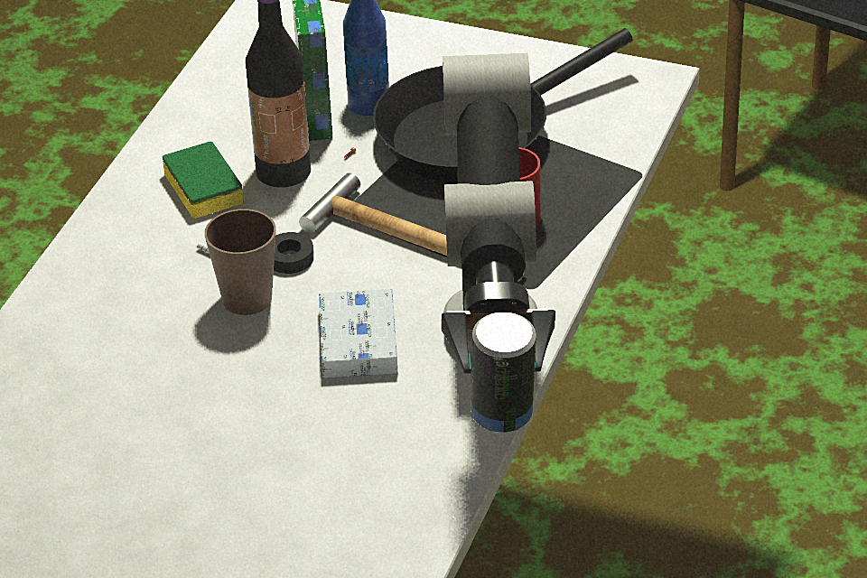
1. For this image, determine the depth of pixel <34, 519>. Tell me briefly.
Depth: 298 cm.
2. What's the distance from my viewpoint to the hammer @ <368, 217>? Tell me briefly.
Somewhere near 337 cm.
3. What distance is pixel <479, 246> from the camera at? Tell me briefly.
Around 276 cm.
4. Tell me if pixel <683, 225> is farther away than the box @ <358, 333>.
yes
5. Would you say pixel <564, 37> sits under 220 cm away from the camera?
no
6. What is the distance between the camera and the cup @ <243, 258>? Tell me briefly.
Somewhere near 318 cm.
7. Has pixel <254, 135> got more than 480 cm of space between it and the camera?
no
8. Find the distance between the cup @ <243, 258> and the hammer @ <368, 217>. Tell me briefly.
The distance is about 25 cm.
